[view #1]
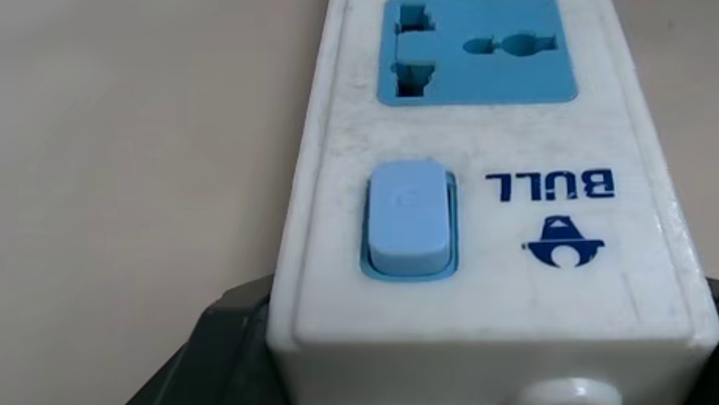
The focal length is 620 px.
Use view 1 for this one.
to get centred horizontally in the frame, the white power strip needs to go left.
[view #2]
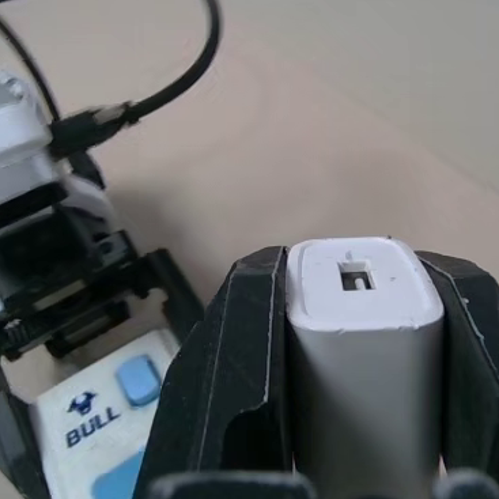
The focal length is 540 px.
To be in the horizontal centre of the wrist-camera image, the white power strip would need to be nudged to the right.
